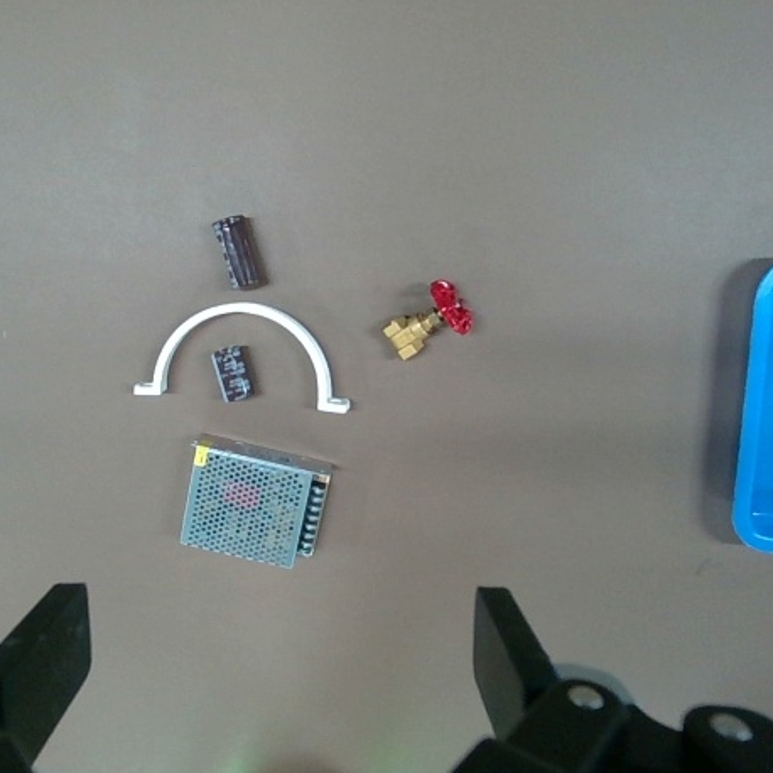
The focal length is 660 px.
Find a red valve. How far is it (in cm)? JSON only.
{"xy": [454, 313], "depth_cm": 55.5}
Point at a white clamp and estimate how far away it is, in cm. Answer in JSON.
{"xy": [145, 389], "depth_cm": 60.4}
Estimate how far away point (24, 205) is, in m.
0.607
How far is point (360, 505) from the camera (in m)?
0.635
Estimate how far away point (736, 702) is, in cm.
64.2
